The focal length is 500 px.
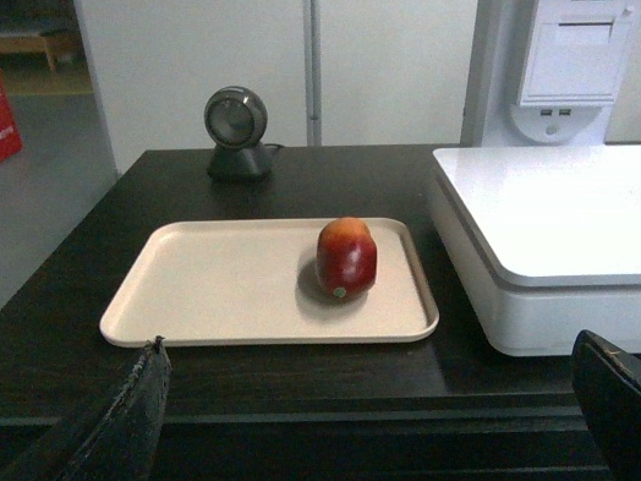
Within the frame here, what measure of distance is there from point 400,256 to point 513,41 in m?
0.30

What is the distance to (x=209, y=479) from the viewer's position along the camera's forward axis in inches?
15.74

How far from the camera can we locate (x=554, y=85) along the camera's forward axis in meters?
0.60

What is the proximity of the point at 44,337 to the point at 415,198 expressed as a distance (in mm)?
468

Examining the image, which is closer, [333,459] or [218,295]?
[333,459]

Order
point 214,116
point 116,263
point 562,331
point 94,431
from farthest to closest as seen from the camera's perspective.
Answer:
1. point 214,116
2. point 116,263
3. point 562,331
4. point 94,431

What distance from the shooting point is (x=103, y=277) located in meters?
0.53

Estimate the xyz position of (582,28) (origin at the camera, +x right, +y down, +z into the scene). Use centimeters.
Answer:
(30.2, -24.4, 56.7)

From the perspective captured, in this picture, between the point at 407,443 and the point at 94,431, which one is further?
the point at 407,443

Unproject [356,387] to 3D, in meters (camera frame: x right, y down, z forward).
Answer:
(0.028, 0.115, 0.382)

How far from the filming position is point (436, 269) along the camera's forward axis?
517 mm

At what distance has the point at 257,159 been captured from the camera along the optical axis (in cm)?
75.3

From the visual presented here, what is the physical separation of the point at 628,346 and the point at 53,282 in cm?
54.4

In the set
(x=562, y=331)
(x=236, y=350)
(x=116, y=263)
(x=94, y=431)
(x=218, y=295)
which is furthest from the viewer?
(x=116, y=263)

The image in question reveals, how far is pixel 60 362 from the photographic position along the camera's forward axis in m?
0.41

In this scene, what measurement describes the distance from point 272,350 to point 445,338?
0.494 feet

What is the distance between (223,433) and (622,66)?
603mm

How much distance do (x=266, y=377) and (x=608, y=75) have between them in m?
0.54

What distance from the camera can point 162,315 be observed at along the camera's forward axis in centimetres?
46.3

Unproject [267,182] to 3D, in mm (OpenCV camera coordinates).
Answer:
(-80, -87, 743)

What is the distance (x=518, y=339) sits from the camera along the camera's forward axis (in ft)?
1.22

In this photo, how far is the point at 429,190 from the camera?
589 millimetres

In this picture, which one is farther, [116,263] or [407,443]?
[116,263]
